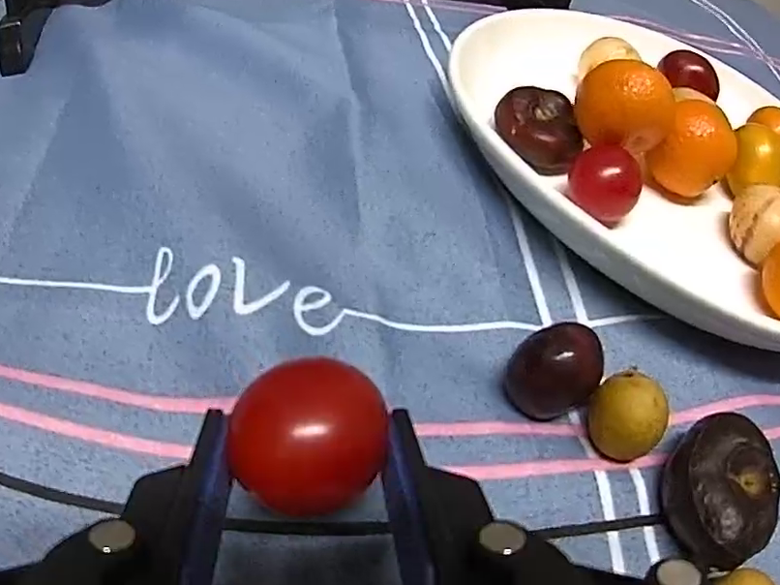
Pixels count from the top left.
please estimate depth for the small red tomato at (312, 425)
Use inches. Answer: 4.0 in.
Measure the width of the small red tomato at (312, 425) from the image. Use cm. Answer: 3.0 cm.
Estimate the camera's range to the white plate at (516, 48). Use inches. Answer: 11.5 in.
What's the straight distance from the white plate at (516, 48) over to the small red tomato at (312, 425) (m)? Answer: 0.266 m.
